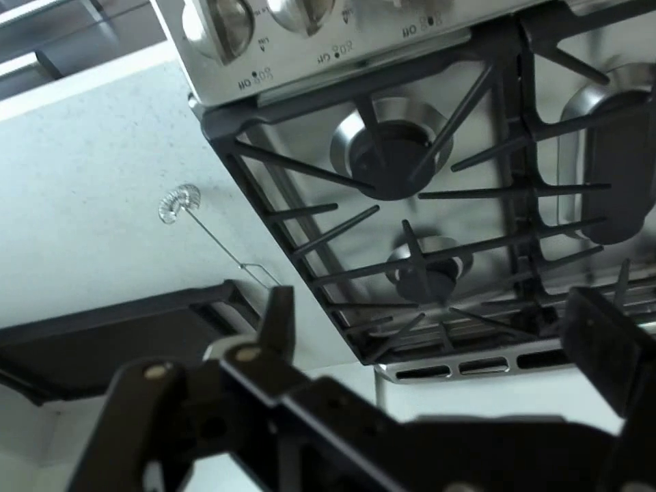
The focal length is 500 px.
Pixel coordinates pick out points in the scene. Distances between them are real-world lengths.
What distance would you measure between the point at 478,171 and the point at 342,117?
147mm

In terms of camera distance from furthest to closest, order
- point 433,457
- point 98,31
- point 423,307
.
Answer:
point 423,307
point 98,31
point 433,457

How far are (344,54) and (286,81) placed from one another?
0.05 metres

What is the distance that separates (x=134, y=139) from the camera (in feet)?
1.59

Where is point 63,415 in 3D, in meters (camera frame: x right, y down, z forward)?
(-0.544, 0.349, 1.037)

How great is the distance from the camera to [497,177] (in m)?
0.51

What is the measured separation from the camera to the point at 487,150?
0.47 metres

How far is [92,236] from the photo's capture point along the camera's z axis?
23.42 inches

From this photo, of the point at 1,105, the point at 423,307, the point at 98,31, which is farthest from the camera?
the point at 423,307

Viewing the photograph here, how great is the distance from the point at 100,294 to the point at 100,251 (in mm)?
101

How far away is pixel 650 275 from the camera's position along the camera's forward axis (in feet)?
2.20

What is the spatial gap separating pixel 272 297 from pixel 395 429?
0.07m

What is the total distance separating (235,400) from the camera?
0.11 m

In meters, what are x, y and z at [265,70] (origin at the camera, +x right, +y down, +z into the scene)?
(-0.050, -0.141, 0.403)

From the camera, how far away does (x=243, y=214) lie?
569mm

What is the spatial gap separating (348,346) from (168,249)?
0.34 metres

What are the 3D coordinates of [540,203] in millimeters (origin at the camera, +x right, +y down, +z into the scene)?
(232, -47, 545)

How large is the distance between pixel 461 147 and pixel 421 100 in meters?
0.06

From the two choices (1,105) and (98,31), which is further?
(98,31)

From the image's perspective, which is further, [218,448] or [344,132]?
[344,132]

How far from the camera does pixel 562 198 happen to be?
1.763ft

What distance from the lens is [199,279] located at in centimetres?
67.0

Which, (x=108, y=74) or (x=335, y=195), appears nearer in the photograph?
(x=108, y=74)
